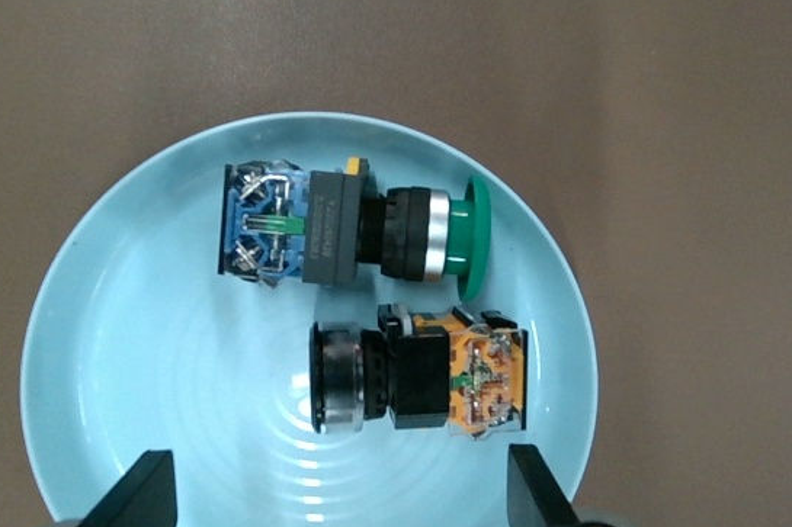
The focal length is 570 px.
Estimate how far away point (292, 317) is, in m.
0.196
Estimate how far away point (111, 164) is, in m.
0.190
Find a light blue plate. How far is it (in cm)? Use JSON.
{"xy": [153, 352], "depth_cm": 19.4}
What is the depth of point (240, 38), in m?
0.187
